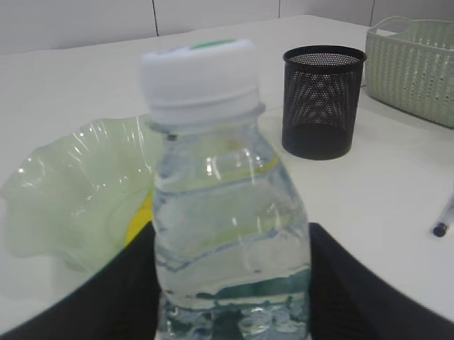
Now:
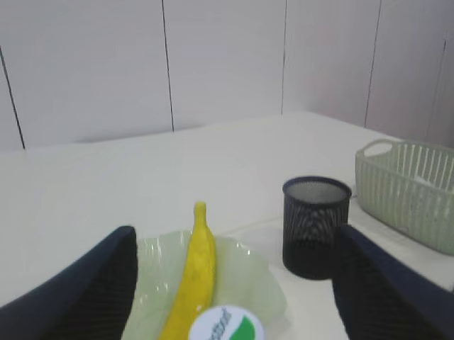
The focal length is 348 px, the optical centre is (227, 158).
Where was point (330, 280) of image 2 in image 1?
[337, 159]
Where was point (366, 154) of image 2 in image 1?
[378, 34]
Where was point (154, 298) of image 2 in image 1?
[138, 181]
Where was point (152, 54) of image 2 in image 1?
out of view
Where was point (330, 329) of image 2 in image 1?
[337, 204]
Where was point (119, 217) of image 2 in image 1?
[98, 112]
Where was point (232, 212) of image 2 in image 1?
[225, 106]
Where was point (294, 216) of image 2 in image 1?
[297, 87]
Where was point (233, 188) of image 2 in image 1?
[225, 85]
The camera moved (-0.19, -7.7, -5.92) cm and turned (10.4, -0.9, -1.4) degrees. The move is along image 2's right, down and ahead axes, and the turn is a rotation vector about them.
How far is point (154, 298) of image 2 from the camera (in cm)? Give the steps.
In image 1: (138, 181)
Lens distortion: small
Corrected for the turn = (138, 181) rotated by (-10.4, 0.9, 1.4) degrees = (140, 244)
Parallax in y = 244 − 298 = -54 px
Pixels from centre = 244 − 158 = 86 px
Depth = (focal length × move down − pixels from centre × move ahead) ÷ parallax = (348 × (-7.7) − 86 × (-5.92)) ÷ (-54) = (-2679.6 − (-509.12)) ÷ (-54) = -2170.48 ÷ (-54) = 40.2 cm
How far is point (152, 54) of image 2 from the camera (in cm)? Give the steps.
In image 1: out of view, so can't triangulate
Depth by eye ≈ 97.3 cm
